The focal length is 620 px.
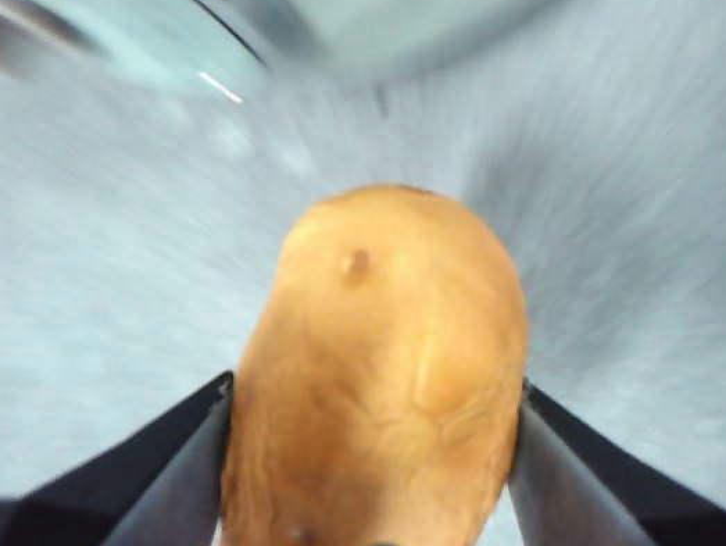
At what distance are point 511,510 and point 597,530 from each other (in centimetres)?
12.9

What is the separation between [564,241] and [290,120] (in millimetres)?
100

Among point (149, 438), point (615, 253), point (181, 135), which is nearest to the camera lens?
point (149, 438)

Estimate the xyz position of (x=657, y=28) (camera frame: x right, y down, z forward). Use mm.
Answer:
(90, -75, 189)

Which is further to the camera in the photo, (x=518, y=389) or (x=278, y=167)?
(x=278, y=167)

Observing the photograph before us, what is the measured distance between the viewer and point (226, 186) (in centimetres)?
22.1

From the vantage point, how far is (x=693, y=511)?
0.08 metres

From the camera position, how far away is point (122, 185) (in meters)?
0.23

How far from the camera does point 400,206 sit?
0.350 ft

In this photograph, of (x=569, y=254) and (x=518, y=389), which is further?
(x=569, y=254)

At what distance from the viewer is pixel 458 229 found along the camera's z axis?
107mm

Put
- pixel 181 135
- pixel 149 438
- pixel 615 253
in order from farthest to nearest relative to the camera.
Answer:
pixel 181 135 > pixel 615 253 > pixel 149 438

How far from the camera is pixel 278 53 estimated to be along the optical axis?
0.498 feet

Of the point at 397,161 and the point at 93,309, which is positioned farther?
the point at 93,309

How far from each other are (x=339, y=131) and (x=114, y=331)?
0.11 metres

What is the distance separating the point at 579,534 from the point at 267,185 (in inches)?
6.19

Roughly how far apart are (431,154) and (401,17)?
6.2 centimetres

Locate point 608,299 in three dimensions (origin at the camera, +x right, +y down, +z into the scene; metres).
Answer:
(0.078, 0.008, 0.198)

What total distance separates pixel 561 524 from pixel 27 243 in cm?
21.5

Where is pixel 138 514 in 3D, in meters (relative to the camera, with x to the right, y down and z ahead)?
(-0.029, 0.031, 0.082)

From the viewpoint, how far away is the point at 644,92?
7.55 inches

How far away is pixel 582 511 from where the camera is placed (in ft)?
0.30

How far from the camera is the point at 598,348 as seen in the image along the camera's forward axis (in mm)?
200
